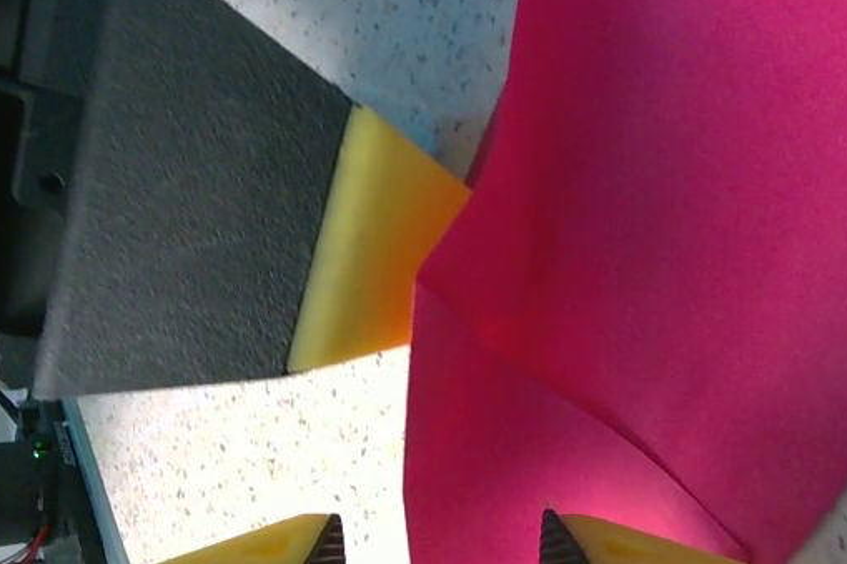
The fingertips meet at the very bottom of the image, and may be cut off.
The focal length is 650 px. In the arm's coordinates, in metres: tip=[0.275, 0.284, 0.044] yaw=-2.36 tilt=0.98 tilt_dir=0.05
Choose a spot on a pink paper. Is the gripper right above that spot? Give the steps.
Pink paper: pixel (694, 280)
Where the gripper would land: (588, 514)
Error right in the image ≈ 0.022 m
Error up in the image ≈ 0.040 m
Image right, in the arm's axes = (cos(yaw), sin(yaw)) = (cos(-2.36), sin(-2.36)) = (-0.710, -0.704)
Image up, in the arm's axes = (-sin(yaw), cos(yaw)) = (0.704, -0.710)
Move = error right * image right + error up * image up = 0.022 * (-0.710, -0.704) + 0.040 * (0.704, -0.710) = (0.013, -0.044) m
Goal = tip + move = (0.275, 0.284) + (0.013, -0.044) = (0.288, 0.240) m
Distance to move = sqrt(0.013^2 + (-0.044)^2) = 0.046 m
Lined up (within 0.02 m)? 0.046 >= 0.02, so no
